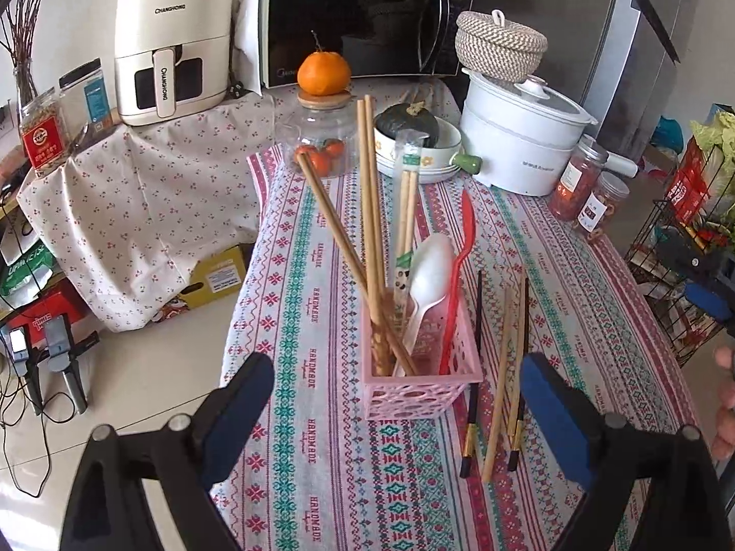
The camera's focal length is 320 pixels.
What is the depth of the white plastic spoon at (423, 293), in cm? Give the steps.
Physical size: about 2.7 cm
Edge pixels: (409, 291), (445, 297)
Size in pixels = sqrt((445 - 409)^2 + (297 - 291)^2) = 36 px
Distance = focal length * physical size / size in pixels = 320 * 2.7 / 36 = 24.0 cm
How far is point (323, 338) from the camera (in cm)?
30.0
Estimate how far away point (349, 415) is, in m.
0.252
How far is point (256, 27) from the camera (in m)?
0.363
